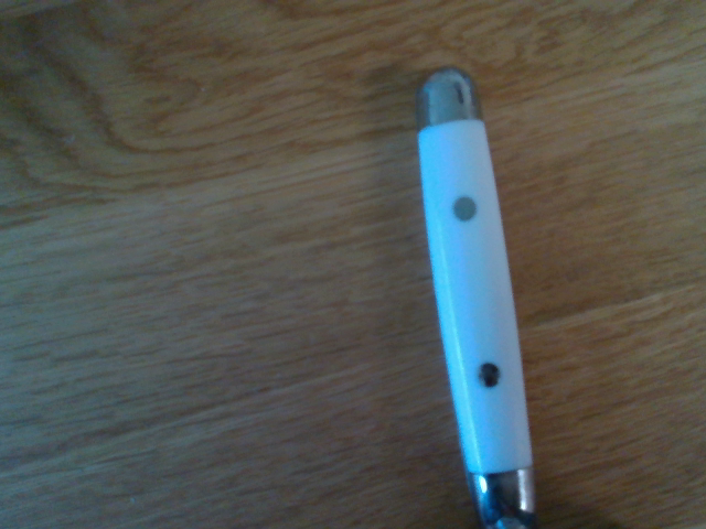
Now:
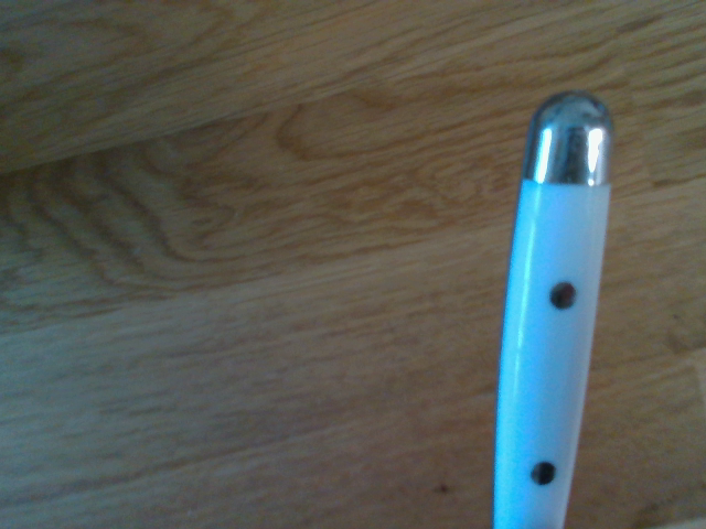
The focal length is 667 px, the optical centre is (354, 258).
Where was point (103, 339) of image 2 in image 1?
[22, 258]
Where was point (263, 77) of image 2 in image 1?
out of view
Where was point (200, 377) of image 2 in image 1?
[150, 307]
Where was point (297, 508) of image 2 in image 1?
[281, 486]
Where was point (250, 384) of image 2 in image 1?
[219, 315]
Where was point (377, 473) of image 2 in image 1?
[393, 436]
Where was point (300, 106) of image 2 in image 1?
out of view
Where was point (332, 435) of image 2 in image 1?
[330, 384]
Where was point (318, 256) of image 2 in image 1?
[310, 143]
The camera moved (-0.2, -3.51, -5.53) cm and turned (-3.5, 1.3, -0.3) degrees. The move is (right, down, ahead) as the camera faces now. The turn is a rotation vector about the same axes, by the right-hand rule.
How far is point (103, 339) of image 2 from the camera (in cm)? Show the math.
Same point in image 1: (22, 258)
Lens distortion: small
Corrected for the turn = (22, 258) rotated by (3.5, -1.3, 0.3) degrees = (2, 215)
Disparity in y = 215 - 339 = -124 px
Pixels from centre = 215 - 258 = -43 px
Depth = (focal length * move down - pixels from centre * move ahead) / disparity = (667 * (-3.51) - (-43) * (-5.53)) / (-124) = (-2341.17 - 237.79) / (-124) = -2578.96 / (-124) = 20.8 cm
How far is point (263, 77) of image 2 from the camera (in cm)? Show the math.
Same point in image 1: out of view, so can't triangulate
Depth ~ 21.4 cm
